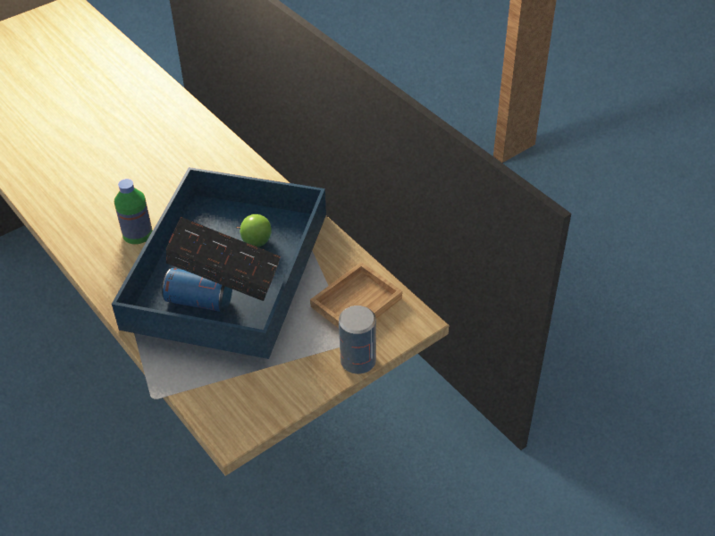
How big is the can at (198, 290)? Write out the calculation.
True size ≈ 13.0 cm
Endpoints: (163, 283), (230, 297)
Apparent size = √((230 - 163)² + (297 - 283)²) = 68 px
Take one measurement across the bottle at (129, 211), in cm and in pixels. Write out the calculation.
True size ≈ 6.0 cm
Endpoints: (117, 214), (147, 207)
Apparent size = √((147 - 117)² + (214 - 207)²) = 31 px
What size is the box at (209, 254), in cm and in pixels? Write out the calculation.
True size ≈ 19.8 cm
Endpoints: (171, 239), (272, 279)
Apparent size = √((272 - 171)² + (279 - 239)²) = 109 px
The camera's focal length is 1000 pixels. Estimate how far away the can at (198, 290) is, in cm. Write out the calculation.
Depth = focal length · true size / apparent size = 1000 · 13.0 / 68 = 191.2 cm
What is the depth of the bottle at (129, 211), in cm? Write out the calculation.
Depth = focal length · true size / apparent size = 1000 · 6.0 / 31 = 193.5 cm
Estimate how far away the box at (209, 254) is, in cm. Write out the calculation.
Depth = focal length · true size / apparent size = 1000 · 19.8 / 109 = 181.7 cm
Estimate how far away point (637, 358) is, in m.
2.71
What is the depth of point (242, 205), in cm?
214.3
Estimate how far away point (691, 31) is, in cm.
379.0
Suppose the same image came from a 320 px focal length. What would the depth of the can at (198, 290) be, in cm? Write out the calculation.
Depth = focal length · true size / apparent size = 320 · 13.0 / 68 = 61.2 cm
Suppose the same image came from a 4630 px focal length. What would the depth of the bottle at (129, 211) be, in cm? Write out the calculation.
Depth = focal length · true size / apparent size = 4630 · 6.0 / 31 = 896.1 cm
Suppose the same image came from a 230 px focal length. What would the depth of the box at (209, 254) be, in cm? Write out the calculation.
Depth = focal length · true size / apparent size = 230 · 19.8 / 109 = 41.8 cm
